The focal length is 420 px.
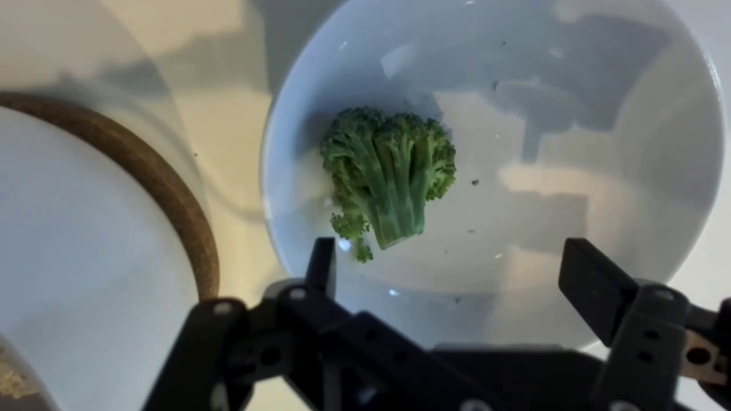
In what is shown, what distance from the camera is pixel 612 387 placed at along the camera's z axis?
0.074m

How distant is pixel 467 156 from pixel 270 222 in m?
0.103

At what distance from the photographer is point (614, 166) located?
202mm

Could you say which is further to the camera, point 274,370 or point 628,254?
point 628,254

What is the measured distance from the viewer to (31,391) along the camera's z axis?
0.246 m

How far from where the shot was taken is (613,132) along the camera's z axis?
19.6 centimetres

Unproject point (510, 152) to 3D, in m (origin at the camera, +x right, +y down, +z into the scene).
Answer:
(0.071, -0.027, 0.209)

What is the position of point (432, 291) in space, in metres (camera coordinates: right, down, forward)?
(0.034, 0.046, 0.228)

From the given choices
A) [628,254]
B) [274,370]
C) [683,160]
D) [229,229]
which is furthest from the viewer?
[229,229]

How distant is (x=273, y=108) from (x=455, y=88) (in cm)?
9.2

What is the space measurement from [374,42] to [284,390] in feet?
0.720

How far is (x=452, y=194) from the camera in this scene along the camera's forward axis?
0.218m

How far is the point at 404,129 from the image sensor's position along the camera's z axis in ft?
0.606

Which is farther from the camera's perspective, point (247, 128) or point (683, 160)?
point (247, 128)

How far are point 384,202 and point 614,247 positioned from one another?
117 millimetres

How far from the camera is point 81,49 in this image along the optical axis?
198 mm

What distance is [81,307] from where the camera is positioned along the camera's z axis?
135 millimetres

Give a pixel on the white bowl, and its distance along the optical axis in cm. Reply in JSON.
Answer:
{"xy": [669, 142], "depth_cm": 17.6}
